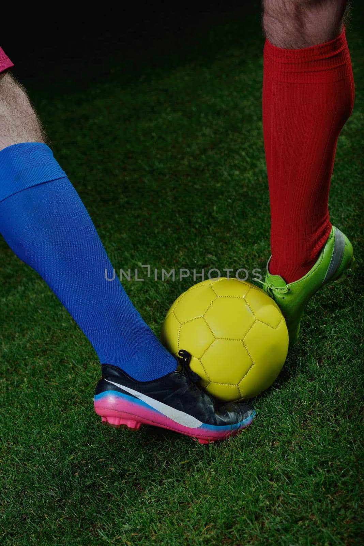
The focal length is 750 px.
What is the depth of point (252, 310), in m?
1.342
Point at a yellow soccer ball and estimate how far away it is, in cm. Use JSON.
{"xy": [229, 336], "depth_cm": 131.5}
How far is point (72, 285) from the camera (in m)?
1.218
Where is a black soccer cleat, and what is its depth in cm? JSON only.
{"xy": [168, 403], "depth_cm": 126.1}
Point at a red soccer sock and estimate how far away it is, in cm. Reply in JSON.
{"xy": [302, 145], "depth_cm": 128.6}
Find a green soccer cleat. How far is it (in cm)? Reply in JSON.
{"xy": [311, 281], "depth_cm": 140.1}
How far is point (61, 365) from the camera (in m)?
1.642
